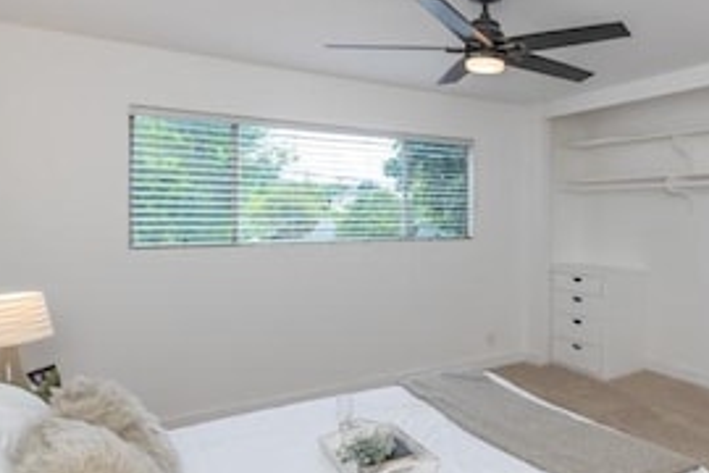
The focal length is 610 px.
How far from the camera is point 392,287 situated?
486 centimetres

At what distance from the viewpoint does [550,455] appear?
2018 mm

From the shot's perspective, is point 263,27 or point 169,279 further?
point 169,279

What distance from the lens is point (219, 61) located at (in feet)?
14.2

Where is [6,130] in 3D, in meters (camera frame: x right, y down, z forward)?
(-1.72, -0.59, 4.00)

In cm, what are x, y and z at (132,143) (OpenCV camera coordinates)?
(-121, -57, 426)

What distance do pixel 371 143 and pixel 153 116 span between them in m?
1.41

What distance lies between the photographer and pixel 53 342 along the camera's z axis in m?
4.15

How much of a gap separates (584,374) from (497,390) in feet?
7.95

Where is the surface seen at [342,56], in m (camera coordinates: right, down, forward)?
(-0.02, -1.14, 4.03)

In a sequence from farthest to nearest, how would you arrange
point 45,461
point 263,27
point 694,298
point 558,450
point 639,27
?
point 694,298
point 263,27
point 639,27
point 558,450
point 45,461

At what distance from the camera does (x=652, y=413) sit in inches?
147

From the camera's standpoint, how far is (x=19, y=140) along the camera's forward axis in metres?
4.02

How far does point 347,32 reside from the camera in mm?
3441

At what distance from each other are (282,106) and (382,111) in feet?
2.34

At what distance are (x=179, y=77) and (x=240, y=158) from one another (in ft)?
2.00

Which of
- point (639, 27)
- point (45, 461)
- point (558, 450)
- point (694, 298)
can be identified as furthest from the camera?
point (694, 298)

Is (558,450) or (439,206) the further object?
(439,206)

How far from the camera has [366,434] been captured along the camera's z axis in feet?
7.31

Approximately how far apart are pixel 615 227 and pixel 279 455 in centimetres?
378

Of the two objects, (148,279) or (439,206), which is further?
(439,206)

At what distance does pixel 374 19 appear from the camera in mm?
3163

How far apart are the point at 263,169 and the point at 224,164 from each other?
24 cm
